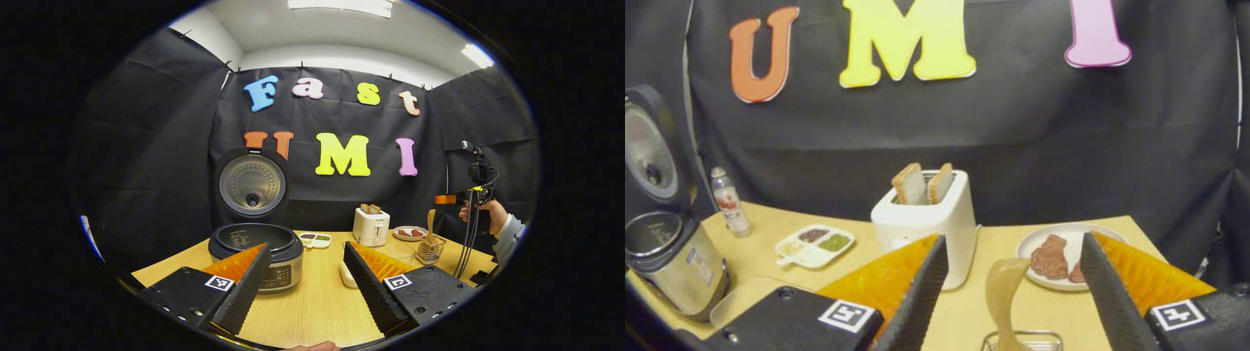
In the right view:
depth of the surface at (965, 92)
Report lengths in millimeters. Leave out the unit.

671

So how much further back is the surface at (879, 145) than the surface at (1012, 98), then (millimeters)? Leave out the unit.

120

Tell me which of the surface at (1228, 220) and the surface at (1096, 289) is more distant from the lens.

surface at (1228, 220)

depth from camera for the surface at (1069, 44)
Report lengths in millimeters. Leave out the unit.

564

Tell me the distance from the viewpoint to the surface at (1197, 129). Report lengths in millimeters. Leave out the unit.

531

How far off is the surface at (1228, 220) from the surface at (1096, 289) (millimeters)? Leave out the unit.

897

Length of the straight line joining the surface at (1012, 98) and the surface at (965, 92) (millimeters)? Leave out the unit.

116

